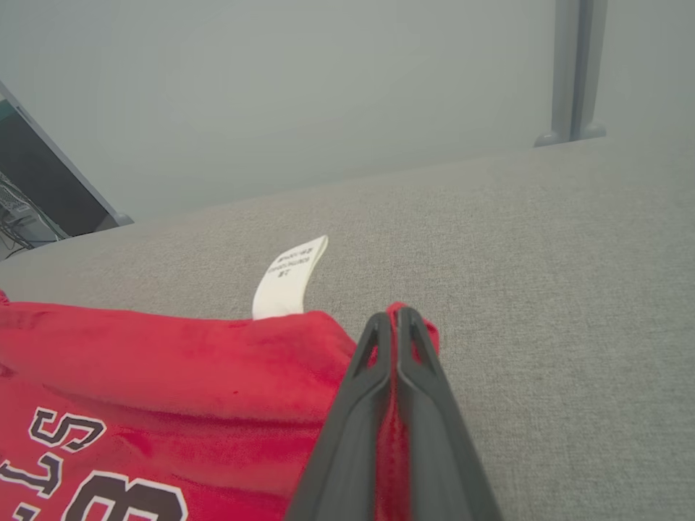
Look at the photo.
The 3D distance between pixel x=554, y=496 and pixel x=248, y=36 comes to 69.1 centimeters.
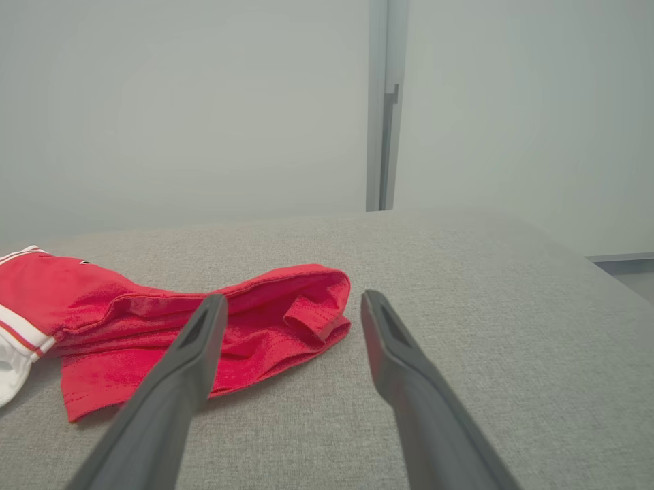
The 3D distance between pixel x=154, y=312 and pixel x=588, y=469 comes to 27.4 centimeters.
